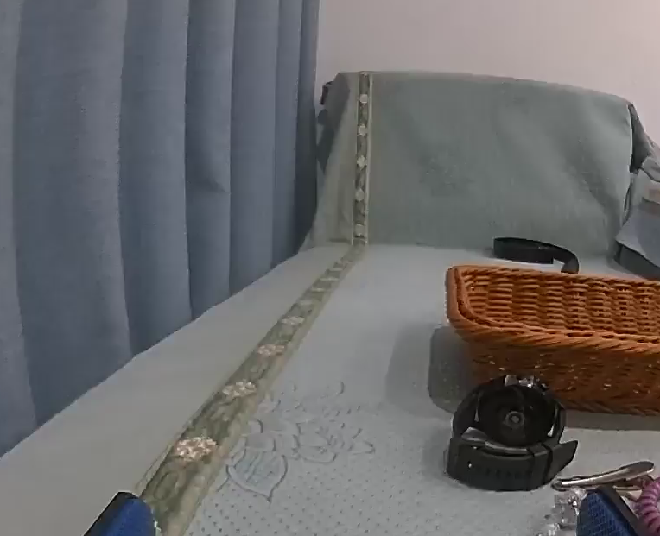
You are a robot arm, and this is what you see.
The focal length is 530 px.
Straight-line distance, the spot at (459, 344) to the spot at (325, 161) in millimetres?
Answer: 919
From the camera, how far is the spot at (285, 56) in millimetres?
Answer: 1188
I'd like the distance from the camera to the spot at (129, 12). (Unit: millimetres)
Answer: 588
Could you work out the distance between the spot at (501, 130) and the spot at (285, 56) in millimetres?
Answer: 544
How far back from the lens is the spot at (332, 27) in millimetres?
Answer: 1404
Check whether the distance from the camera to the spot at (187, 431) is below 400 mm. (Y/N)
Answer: Y
